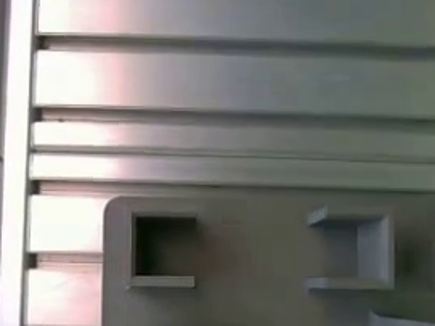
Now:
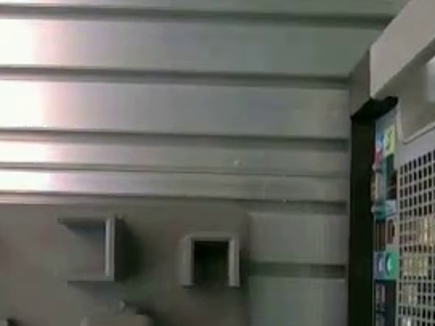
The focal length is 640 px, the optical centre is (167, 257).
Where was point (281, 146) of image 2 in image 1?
out of view
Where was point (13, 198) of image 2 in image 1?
[238, 192]
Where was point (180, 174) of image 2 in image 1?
[430, 165]
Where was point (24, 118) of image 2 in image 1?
[250, 99]
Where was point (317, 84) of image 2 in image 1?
out of view
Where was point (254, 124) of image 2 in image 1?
out of view
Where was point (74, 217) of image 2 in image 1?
[344, 214]
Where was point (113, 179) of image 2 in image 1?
[353, 170]
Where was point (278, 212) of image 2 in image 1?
out of view
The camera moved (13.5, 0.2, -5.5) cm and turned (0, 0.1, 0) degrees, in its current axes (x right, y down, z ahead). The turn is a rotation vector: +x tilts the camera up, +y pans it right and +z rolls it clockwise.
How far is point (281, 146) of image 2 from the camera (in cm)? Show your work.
Match in image 1: out of view, so can't triangulate
Depth ~ 40.1 cm
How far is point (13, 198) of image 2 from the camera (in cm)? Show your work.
Match in image 1: (238, 192)
Lens distortion: small
Without the rotation = (238, 192) rotated by (0, -0.1, 0) degrees = (237, 192)
Shift in x = 237 - 13 = 224 px
Pixels from centre = 237 - 167 = 70 px
Depth = (focal length * move right - pixels from centre * move ahead) / shift = (640 * 13.5 - 70 * (-5.5)) / 224 = (8640 - (-385)) / 224 = 9025 / 224 = 40.3 cm
